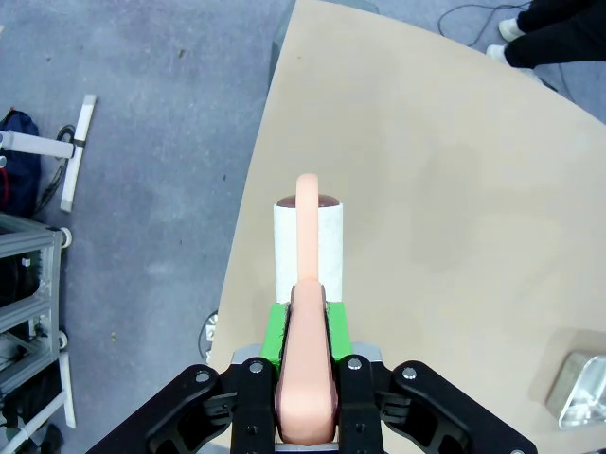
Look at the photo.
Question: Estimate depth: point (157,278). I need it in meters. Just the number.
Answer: 1.28

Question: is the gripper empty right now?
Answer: No, it's holding an object by its handle.

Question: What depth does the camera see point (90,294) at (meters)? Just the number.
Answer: 1.28

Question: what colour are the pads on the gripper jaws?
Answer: Bright green

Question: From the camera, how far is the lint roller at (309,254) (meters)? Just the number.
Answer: 0.17

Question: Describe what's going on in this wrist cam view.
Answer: A black gripper is holding a pinkish, peach-coloured handle with a white cylinder at its far end, over a tan tabletop. A shiny metallic container sits near the right edge of the table. Around it is a grey floor with a metal frame on the left and someone's legs at the top right.

